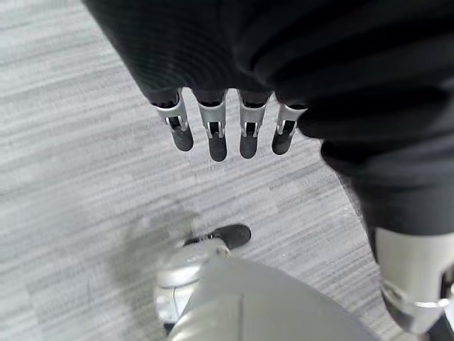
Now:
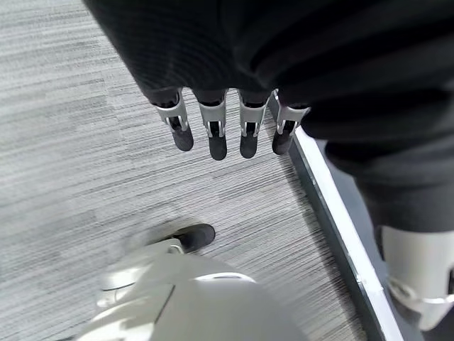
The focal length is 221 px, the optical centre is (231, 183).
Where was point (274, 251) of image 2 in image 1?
[335, 259]
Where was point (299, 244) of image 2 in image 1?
[359, 250]
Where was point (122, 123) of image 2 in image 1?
hidden
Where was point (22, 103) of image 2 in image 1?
[88, 129]
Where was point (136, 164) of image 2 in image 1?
[198, 181]
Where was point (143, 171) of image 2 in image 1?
[205, 187]
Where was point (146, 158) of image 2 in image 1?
[207, 175]
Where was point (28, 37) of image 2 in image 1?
[85, 62]
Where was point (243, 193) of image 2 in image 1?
[301, 203]
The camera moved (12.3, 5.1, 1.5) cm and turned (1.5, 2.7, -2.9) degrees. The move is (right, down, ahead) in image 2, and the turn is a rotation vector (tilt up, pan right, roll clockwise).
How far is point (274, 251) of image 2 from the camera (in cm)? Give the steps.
In image 1: (335, 259)
Lens distortion: small
With the camera's turn undone = (335, 259) rotated by (-1.5, -2.7, 2.9) degrees = (319, 269)
Disparity in x = 319 - 274 = 45 px
Pixels from centre = 319 - 231 = 88 px
Depth = (focal length * move right - pixels from centre * move ahead) / disparity = (221 * 12.3 - 88 * 1.5) / 45 = (2718.3 - 132) / 45 = 2586.3 / 45 = 57.5 cm
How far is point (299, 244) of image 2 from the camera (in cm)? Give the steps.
In image 1: (359, 250)
Lens distortion: small
With the camera's turn undone = (359, 250) rotated by (-1.5, -2.7, 2.9) degrees = (343, 261)
Disparity in x = 343 - 299 = 44 px
Pixels from centre = 343 - 231 = 112 px
Depth = (focal length * move right - pixels from centre * move ahead) / disparity = (221 * 12.3 - 112 * 1.5) / 44 = (2718.3 - 168) / 44 = 2550.3 / 44 = 58.0 cm
